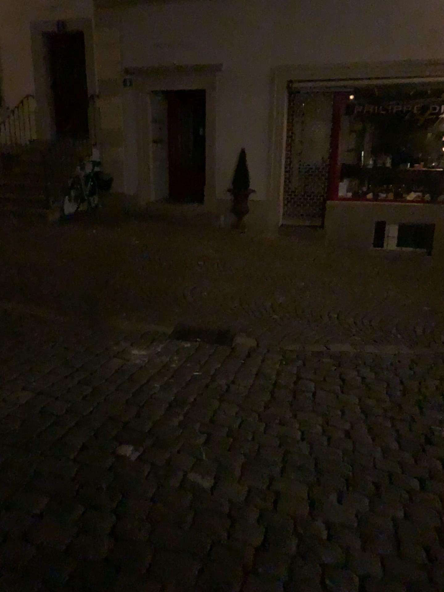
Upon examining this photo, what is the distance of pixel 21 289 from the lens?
197 inches

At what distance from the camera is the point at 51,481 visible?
2.13 meters

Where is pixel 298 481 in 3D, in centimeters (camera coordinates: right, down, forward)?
(36, 90, 231)

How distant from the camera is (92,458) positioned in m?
2.32

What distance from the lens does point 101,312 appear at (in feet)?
14.9

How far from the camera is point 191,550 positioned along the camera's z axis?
1.82 meters

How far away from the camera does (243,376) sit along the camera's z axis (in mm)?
3500

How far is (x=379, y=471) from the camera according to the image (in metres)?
2.44

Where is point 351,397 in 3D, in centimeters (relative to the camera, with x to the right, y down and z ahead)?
(87, 72, 328)

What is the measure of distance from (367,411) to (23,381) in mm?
2150

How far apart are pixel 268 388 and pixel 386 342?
167 centimetres

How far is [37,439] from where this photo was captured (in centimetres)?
242

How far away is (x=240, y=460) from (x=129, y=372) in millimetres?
1202

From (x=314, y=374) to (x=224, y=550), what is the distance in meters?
1.96

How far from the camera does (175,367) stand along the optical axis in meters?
3.54

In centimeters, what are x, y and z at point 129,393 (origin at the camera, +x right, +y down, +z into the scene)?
(-57, 64, 305)

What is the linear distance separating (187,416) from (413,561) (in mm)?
1382

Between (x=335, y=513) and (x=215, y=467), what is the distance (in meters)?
0.59
